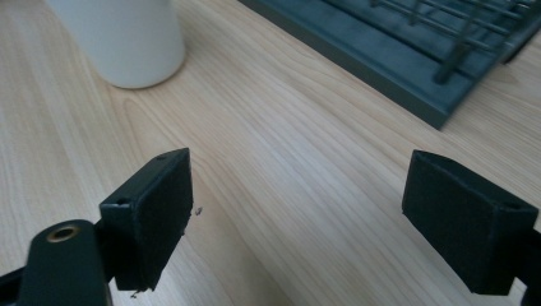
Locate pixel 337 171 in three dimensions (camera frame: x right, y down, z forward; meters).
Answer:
(0.039, 0.011, 0.159)

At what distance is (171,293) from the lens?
12.6cm

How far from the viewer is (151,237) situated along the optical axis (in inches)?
2.70

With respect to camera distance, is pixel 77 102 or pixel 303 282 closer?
pixel 303 282

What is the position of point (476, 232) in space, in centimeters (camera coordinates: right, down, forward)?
(5.1, 2.0, 6.7)

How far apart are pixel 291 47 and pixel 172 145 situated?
121 millimetres

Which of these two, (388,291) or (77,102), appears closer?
(388,291)

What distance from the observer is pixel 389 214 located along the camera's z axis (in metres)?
0.14

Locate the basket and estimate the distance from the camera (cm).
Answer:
[407,58], 18.0 cm

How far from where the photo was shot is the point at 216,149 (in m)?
0.17

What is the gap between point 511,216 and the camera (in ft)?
0.20

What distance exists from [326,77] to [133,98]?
137 millimetres

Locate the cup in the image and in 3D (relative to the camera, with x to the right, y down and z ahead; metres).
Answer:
(121, 38), at (-0.087, -0.067, 0.163)

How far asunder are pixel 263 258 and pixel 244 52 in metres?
0.15

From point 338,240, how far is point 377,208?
0.091 ft

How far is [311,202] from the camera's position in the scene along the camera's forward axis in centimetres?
15.0

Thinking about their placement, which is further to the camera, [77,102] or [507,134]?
[77,102]

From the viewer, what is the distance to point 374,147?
6.58 inches

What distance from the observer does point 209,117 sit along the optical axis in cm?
18.2
